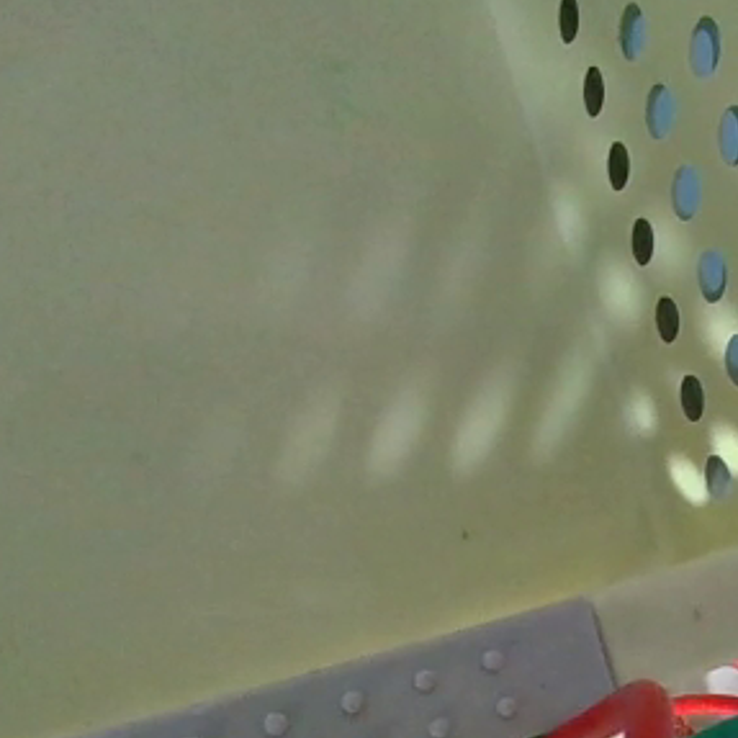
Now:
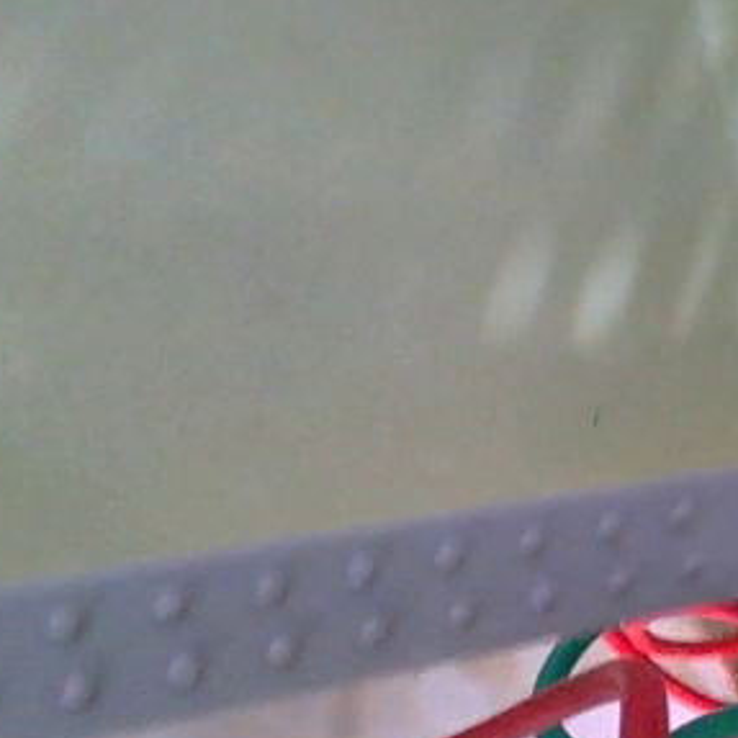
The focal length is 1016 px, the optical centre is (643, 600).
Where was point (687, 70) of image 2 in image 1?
[528, 202]
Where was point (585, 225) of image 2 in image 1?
[437, 348]
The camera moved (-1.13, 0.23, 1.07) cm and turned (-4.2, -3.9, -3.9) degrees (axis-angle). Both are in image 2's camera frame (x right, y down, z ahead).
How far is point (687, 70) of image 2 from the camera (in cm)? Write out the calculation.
Match in image 1: (528, 202)
Lens distortion: small
Corrected for the turn = (528, 202) rotated by (4.2, 3.9, 3.9) degrees = (626, 111)
Shift in x = 626 - 687 = -61 px
Pixels from centre = 626 - 643 = -17 px
Depth = (focal length * move right - pixels from centre * move ahead) / shift = (1016 * (-1.13) - (-17) * 1.07) / (-61) = (-1148.08 - (-18.19)) / (-61) = -1129.89 / (-61) = 18.5 cm
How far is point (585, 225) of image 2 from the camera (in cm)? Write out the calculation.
Match in image 1: (437, 348)
Lens distortion: small
Corrected for the turn = (437, 348) rotated by (4.2, 3.9, 3.9) degrees = (525, 259)
Shift in x = 525 - 585 = -60 px
Pixels from centre = 525 - 643 = -118 px
Depth = (focal length * move right - pixels from centre * move ahead) / shift = (1016 * (-1.13) - (-118) * 1.07) / (-60) = (-1148.08 - (-126.26)) / (-60) = -1021.82 / (-60) = 17.0 cm
